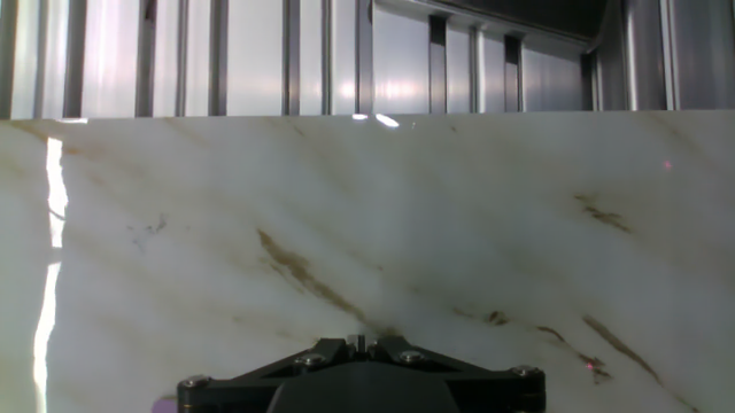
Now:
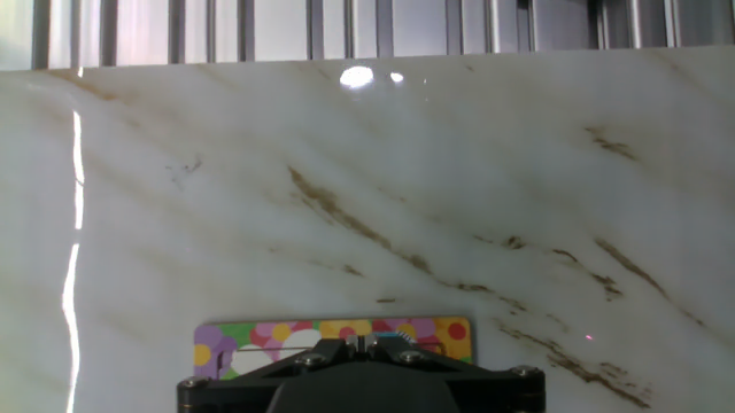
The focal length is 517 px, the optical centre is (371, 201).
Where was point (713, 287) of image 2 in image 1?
[709, 372]
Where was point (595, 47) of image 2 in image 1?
[589, 108]
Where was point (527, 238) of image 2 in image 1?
[511, 313]
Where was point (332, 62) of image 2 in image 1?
[309, 119]
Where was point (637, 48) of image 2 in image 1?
[634, 111]
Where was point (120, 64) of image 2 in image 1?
[85, 116]
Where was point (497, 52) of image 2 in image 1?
[483, 111]
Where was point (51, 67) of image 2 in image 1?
[13, 117]
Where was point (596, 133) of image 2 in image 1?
[587, 202]
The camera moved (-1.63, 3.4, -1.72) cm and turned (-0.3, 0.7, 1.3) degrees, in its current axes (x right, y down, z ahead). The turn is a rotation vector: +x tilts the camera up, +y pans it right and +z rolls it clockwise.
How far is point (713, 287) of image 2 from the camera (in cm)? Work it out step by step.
Match in image 1: (709, 372)
Lens distortion: small
Corrected for the turn = (709, 372) rotated by (0.3, -0.7, -1.3) degrees = (703, 360)
Shift in y = 360 - 287 = 73 px
Pixels from centre = 360 - 201 = 159 px
Depth = (focal length * move down - pixels from centre * move ahead) / shift = (517 * 3.4 - 159 * (-1.72)) / 73 = (1757.8 - (-273.48)) / 73 = 2031.28 / 73 = 27.8 cm
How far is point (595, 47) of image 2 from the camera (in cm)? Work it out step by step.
Match in image 1: (589, 108)
Lens distortion: small
Corrected for the turn = (589, 108) rotated by (0.3, -0.7, -1.3) degrees = (580, 101)
Shift in y = 101 - 47 = 54 px
Pixels from centre = 101 - 201 = -100 px
Depth = (focal length * move down - pixels from centre * move ahead) / shift = (517 * 3.4 - (-100) * (-1.72)) / 54 = (1757.8 - 172) / 54 = 1585.8 / 54 = 29.4 cm
